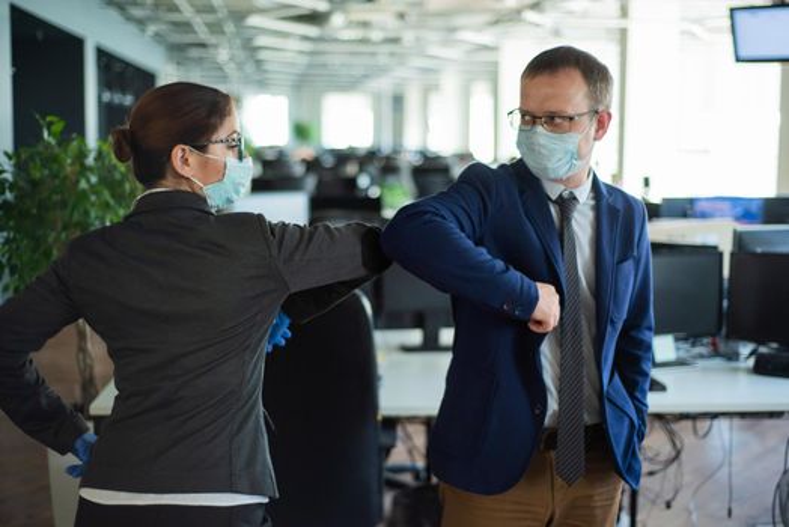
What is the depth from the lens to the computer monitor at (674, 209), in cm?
409.4
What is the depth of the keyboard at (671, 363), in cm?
326.0
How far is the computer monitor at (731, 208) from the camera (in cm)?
410.2
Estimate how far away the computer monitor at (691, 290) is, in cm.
324.8
